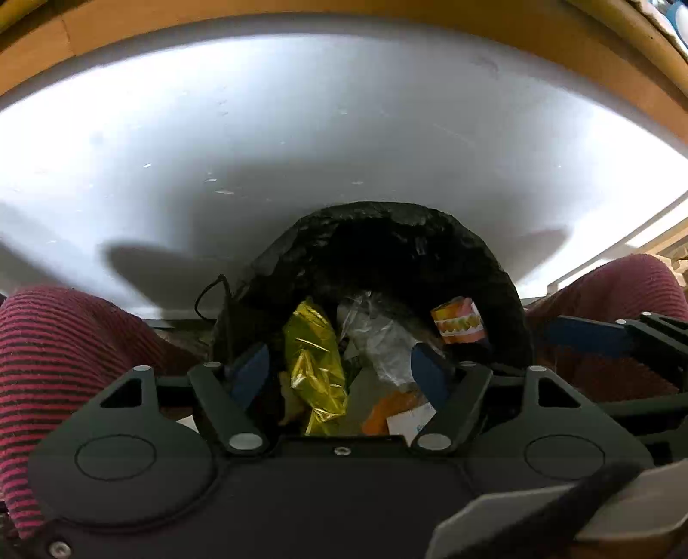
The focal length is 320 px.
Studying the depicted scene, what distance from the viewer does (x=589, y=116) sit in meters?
0.188

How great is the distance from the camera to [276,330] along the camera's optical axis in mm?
307

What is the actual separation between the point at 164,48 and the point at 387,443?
0.677ft

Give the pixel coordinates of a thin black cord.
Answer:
(227, 292)

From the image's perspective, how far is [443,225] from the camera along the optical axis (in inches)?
12.17

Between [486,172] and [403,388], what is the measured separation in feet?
0.721

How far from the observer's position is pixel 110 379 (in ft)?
0.484

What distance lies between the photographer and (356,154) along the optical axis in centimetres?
23.8

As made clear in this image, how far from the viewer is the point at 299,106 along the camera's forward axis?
18.9 cm

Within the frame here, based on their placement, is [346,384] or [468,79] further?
[346,384]

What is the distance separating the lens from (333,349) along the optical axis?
295 millimetres

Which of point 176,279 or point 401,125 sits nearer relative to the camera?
point 401,125

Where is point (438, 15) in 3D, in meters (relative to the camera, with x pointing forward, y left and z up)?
(0.112, -0.046, 0.122)

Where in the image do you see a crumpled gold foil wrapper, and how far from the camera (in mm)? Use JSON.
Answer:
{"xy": [316, 366], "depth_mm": 286}

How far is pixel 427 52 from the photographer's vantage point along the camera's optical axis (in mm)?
154

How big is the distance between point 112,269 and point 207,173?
251 millimetres

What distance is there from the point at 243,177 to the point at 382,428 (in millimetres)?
259

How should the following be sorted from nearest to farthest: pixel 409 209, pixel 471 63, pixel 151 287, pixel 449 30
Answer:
pixel 449 30 < pixel 471 63 < pixel 409 209 < pixel 151 287

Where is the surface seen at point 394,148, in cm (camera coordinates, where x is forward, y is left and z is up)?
(23.4, -4.0, 9.5)

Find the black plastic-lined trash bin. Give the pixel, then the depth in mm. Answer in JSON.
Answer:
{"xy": [387, 240], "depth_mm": 323}
